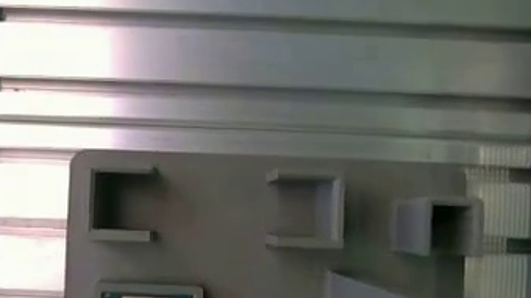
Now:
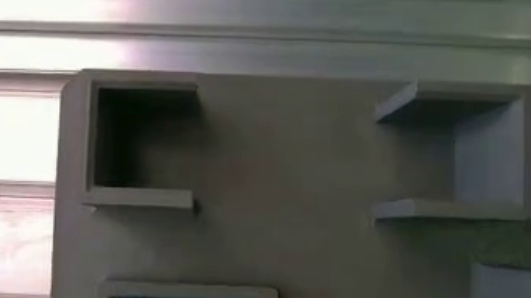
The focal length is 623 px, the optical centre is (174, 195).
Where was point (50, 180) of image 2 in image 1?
[63, 217]
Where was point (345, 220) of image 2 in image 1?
[248, 244]
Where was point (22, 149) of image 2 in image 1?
[44, 196]
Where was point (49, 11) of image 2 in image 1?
[61, 109]
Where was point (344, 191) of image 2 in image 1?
[247, 226]
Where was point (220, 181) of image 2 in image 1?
[170, 220]
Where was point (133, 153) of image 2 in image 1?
[116, 202]
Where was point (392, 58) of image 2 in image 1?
[280, 141]
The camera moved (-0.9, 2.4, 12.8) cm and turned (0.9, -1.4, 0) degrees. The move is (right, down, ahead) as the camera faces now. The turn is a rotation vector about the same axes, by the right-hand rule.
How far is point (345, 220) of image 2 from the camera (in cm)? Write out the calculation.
In image 1: (248, 244)
Lens distortion: small
Corrected for the turn = (248, 244) rotated by (-0.9, 1.4, 0) degrees = (264, 254)
Parallax in x = 264 - 345 = -81 px
Pixels from centre = 264 - 174 = 90 px
Depth = (focal length * move right - pixels from centre * move ahead) / parallax = (623 * (-0.9) - 90 * 12.8) / (-81) = (-560.7 - 1152) / (-81) = -1712.7 / (-81) = 21.1 cm
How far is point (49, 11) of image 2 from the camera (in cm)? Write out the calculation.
In image 1: (61, 109)
Lens distortion: small
Corrected for the turn = (61, 109) rotated by (-0.9, 1.4, 0) degrees = (77, 119)
Parallax in y = 119 - 11 = 108 px
Pixels from centre = 119 - 195 = -76 px
Depth = (focal length * move down - pixels from centre * move ahead) / parallax = (623 * 2.4 - (-76) * 12.8) / 108 = (1495.2 - (-972.8)) / 108 = 2468 / 108 = 22.9 cm
